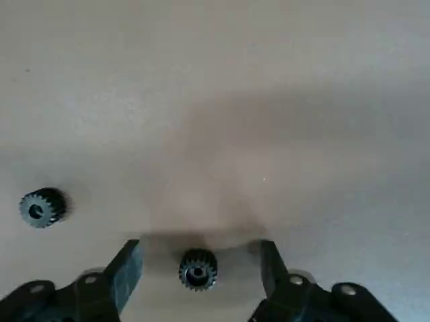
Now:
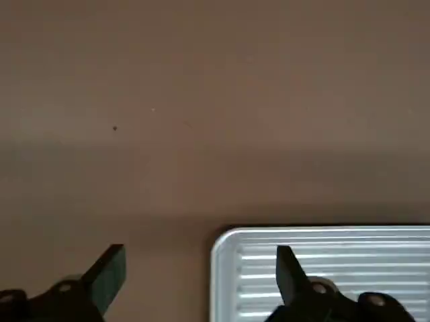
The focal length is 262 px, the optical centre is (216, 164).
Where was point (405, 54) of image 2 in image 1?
out of view
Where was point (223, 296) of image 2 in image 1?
out of view
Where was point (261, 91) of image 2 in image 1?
out of view
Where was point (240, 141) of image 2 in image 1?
out of view
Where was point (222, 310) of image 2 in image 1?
out of view
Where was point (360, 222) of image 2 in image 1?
out of view
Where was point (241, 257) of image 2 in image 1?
out of view
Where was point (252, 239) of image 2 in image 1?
out of view
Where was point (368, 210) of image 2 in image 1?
out of view
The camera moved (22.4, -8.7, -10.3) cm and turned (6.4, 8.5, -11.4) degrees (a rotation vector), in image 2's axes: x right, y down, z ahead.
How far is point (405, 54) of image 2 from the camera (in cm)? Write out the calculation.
Match in image 1: out of view, so can't triangulate
Depth by eye ≈ 24.9 cm
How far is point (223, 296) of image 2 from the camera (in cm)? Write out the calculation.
Match in image 1: out of view, so can't triangulate
Depth by eye ≈ 25.2 cm
